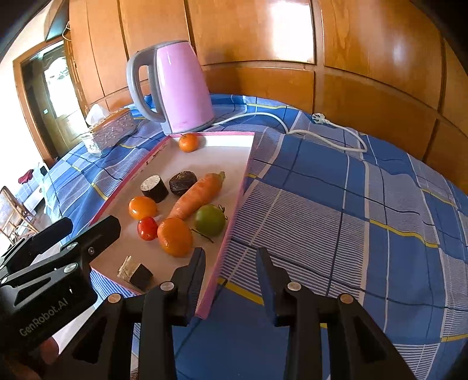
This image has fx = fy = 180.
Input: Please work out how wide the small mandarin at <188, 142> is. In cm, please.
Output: ~3.9 cm
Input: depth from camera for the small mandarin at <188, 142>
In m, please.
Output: ~0.314 m
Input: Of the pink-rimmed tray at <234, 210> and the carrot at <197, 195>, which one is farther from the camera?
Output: the carrot
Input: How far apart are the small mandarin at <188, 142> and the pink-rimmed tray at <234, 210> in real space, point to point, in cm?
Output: ~19.7 cm
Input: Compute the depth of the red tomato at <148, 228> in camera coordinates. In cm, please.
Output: ~18.7 cm
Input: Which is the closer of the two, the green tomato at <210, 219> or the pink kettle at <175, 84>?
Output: the green tomato
